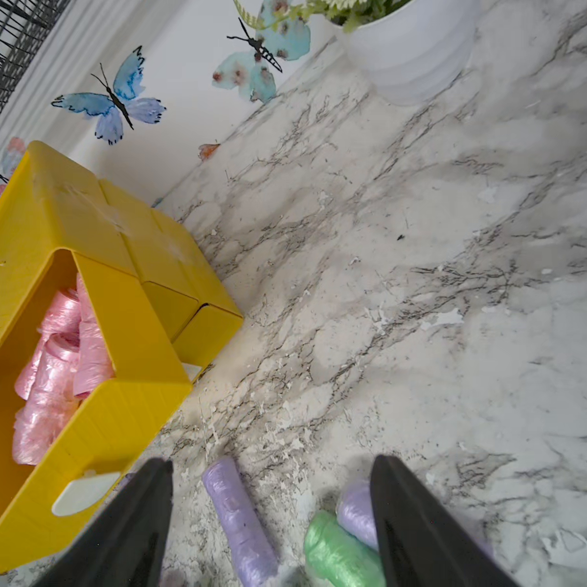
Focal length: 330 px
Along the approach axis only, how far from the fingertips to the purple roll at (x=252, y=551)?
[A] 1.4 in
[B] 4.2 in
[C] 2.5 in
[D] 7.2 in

[B]

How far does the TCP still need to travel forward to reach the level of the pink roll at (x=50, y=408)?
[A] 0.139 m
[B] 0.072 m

[A]

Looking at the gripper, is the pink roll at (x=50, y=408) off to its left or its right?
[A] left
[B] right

[A]

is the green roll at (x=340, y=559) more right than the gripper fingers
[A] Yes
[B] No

[A]

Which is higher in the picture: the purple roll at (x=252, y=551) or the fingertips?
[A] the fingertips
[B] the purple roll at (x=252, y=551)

[A]

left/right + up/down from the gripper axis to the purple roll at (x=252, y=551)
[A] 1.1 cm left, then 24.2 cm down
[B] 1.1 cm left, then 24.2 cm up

[A]

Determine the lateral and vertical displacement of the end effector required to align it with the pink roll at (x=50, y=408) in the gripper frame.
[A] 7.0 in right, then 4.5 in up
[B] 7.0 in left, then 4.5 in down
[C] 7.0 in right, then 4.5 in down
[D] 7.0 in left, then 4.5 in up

[B]

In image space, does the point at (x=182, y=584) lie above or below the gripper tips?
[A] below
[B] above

[A]

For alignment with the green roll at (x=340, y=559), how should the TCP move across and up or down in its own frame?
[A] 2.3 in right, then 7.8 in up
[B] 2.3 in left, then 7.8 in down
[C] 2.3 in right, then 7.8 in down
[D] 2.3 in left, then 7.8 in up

[C]

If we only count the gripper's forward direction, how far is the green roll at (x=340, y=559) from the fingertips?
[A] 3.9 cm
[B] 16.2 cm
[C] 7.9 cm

[C]

